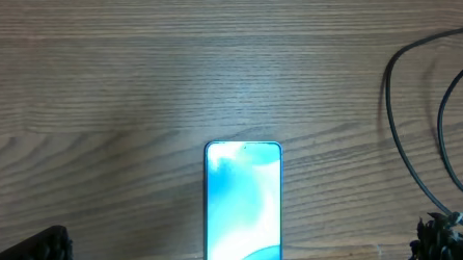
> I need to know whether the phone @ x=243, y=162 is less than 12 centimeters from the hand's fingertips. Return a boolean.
False
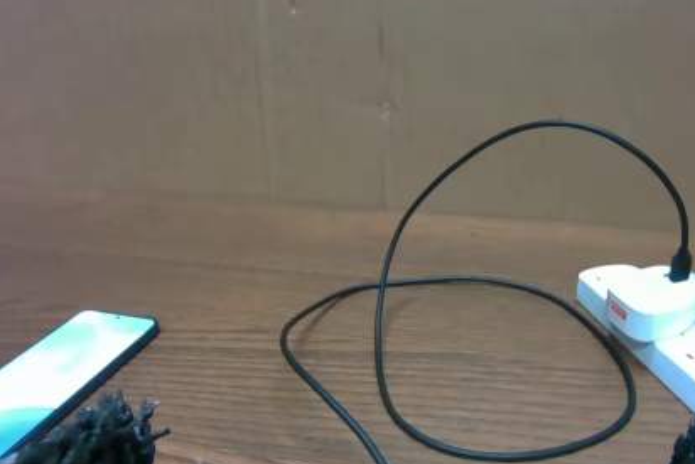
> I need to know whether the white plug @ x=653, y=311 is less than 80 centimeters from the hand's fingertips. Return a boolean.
True
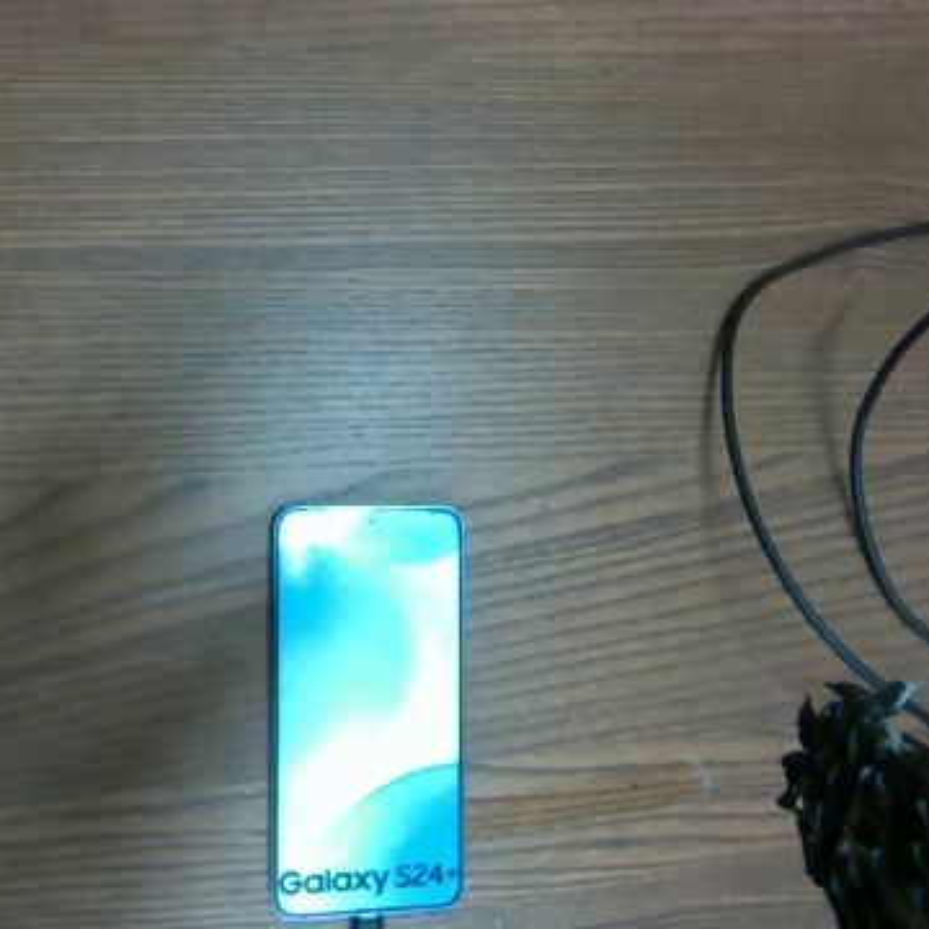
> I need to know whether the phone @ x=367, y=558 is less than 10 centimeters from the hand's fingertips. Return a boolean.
False
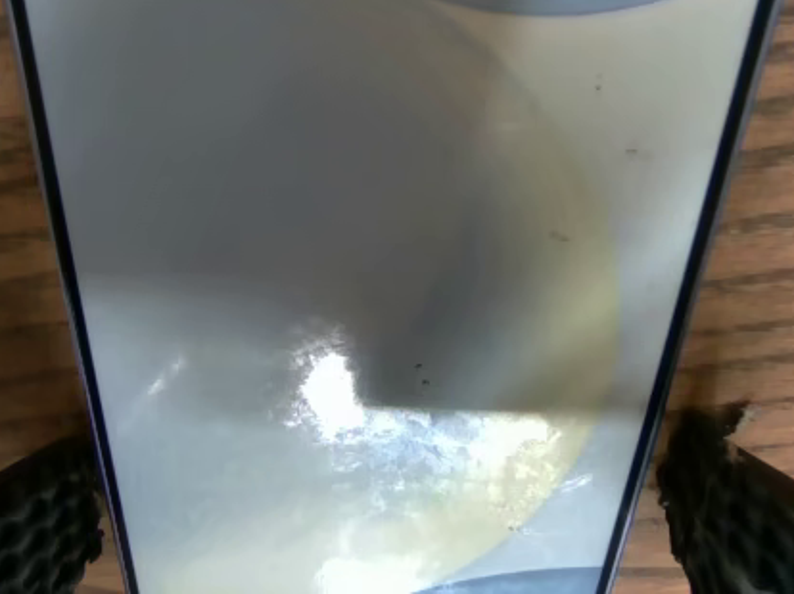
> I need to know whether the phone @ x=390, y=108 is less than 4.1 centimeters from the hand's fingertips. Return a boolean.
False
